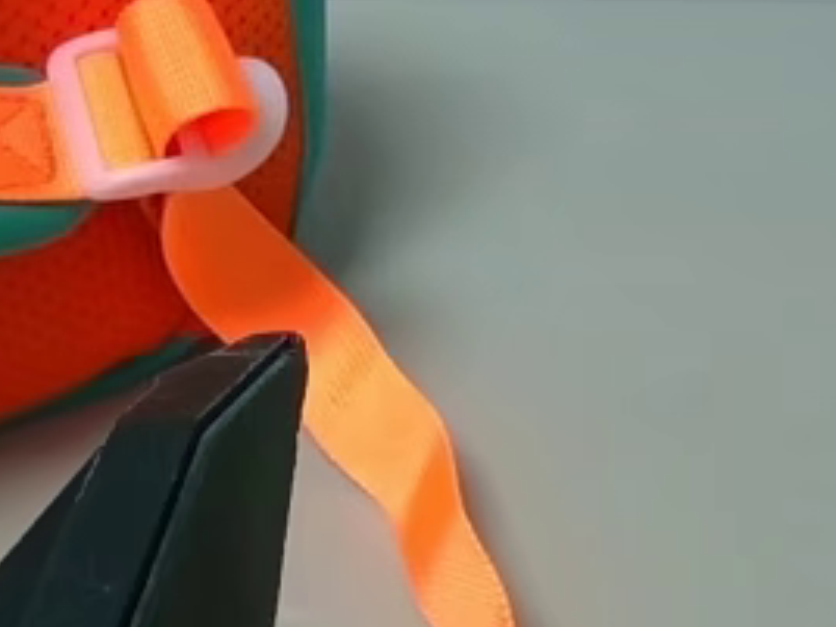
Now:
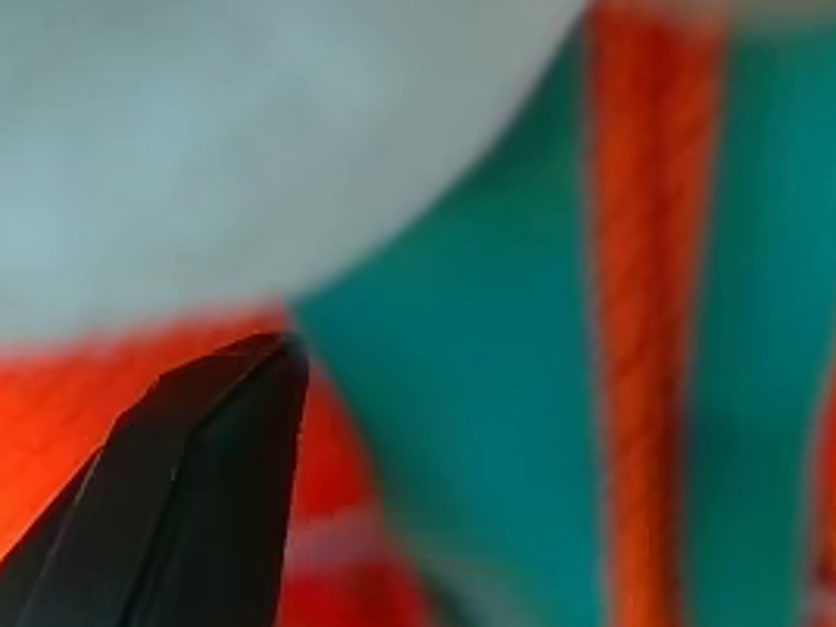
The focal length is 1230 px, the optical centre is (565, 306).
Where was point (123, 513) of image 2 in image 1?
on the gripper
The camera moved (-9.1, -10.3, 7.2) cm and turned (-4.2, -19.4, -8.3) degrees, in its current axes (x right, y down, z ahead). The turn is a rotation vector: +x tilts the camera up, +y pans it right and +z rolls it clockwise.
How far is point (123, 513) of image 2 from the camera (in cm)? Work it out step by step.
Match in image 1: it moves with the camera, so can't triangulate
Depth ~ 8.7 cm
